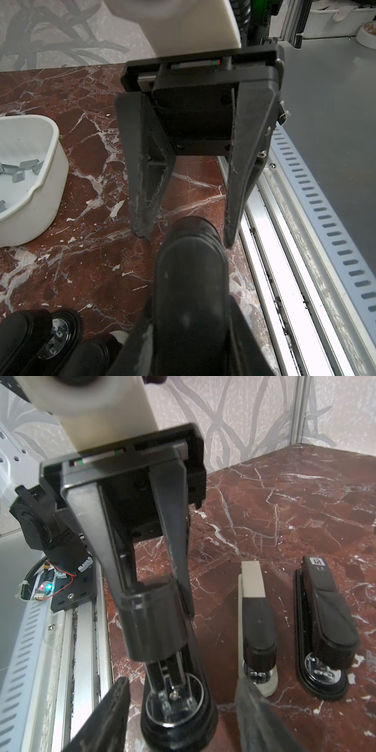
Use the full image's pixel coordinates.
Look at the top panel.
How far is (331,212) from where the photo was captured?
27.3 centimetres

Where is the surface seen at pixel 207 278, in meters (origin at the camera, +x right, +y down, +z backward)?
(0.007, 0.029, -0.073)

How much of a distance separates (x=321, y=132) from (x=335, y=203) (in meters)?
0.143

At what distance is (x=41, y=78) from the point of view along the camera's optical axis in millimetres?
483

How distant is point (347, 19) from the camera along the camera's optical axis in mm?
562

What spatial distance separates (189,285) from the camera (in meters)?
0.073

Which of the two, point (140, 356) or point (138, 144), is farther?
point (138, 144)

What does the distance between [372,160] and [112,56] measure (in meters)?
0.631

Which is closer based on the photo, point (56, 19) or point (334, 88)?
point (334, 88)

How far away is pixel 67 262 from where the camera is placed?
24.5 centimetres

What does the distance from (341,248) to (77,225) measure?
1.060 feet

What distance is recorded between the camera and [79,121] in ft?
1.288

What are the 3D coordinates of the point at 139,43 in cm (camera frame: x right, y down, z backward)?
(-12.9, -36.1, -56.5)

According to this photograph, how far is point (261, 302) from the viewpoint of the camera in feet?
0.719

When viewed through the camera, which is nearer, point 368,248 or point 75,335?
point 75,335

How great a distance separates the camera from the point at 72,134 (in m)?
0.371

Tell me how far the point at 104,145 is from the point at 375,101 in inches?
20.97

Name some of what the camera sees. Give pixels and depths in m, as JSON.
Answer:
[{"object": "staples", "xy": [5, 169], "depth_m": 0.321}, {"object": "stapler", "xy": [191, 266], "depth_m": 0.074}]
